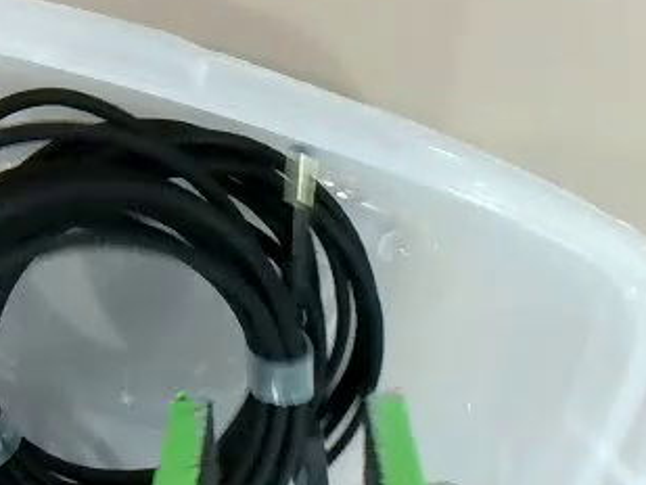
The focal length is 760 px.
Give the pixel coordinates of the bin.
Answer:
(548, 268)

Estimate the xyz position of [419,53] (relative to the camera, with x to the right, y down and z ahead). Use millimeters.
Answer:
(31, -60, 235)

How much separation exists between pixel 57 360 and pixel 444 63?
0.512ft

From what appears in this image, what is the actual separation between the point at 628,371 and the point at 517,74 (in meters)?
0.121

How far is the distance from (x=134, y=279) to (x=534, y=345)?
0.151m

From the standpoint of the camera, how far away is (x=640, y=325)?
0.150m

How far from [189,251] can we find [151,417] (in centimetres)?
9.7

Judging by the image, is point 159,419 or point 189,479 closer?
point 189,479

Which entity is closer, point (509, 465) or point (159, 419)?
point (159, 419)

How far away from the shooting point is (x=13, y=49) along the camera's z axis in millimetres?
104

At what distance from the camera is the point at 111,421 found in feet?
0.789

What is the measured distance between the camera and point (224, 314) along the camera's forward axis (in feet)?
0.778

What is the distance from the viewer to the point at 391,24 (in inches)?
9.06

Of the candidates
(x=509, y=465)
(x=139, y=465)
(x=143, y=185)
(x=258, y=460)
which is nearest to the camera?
(x=143, y=185)

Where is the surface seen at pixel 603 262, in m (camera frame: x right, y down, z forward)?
(0.054, 0.004, 0.141)

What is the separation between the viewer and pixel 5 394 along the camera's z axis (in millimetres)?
227

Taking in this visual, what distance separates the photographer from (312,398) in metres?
0.189

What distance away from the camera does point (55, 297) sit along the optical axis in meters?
0.222
